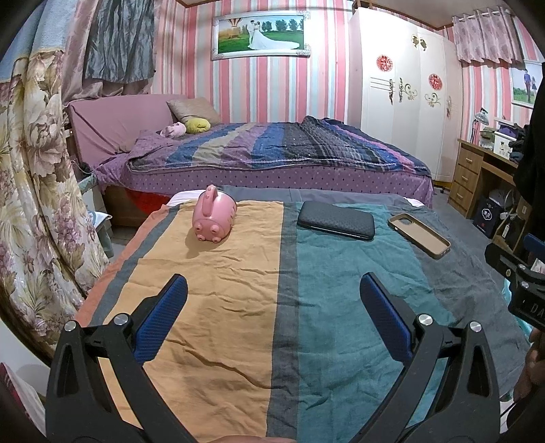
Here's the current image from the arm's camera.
Compared with the spot now at the image centre, does the tan phone case at column 411, row 228 slip out of the picture earlier or later when the camera turns right? later
Which side of the frame, right or left, is free of the tan phone case at column 411, row 228? left
